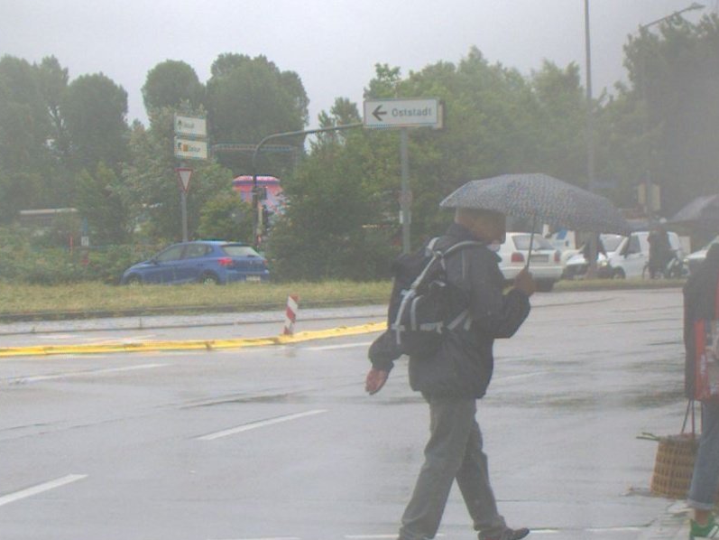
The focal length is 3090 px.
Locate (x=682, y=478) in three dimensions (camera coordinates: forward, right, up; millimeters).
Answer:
(14935, 1550, -994)

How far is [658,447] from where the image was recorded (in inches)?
582

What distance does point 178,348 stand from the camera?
112ft

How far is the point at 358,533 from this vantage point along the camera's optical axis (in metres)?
51.1

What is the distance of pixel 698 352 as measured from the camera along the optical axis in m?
14.8

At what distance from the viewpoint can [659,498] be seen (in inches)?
581

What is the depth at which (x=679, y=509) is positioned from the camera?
48.8 feet

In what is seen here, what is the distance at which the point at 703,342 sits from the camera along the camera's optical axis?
14.9 metres

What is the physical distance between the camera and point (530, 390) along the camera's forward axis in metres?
13.9

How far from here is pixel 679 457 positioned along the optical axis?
14.9m
